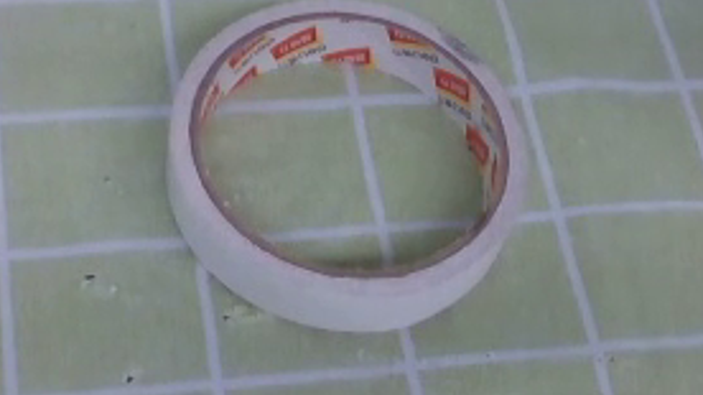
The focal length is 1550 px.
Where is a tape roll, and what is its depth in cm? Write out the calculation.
Location: (352, 34)
Edge pixels: (169, 168), (525, 168)
Size in pixels = 525 - 169 = 356 px
Actual size ≈ 9.7 cm
Depth = focal length * actual size / size in pixels = 1550 * 9.7 / 356 = 42.2 cm
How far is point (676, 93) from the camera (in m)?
0.47
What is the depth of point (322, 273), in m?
0.39
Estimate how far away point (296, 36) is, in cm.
44.4
